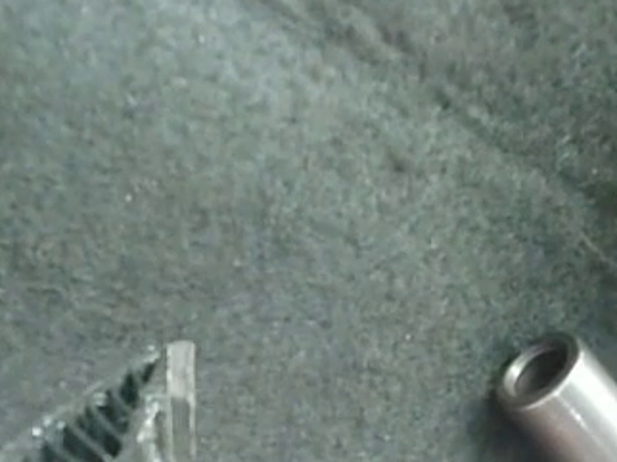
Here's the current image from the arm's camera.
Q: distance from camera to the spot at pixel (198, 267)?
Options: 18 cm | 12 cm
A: 12 cm
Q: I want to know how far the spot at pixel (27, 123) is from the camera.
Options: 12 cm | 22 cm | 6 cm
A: 12 cm
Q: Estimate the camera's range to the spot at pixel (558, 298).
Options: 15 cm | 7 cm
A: 15 cm
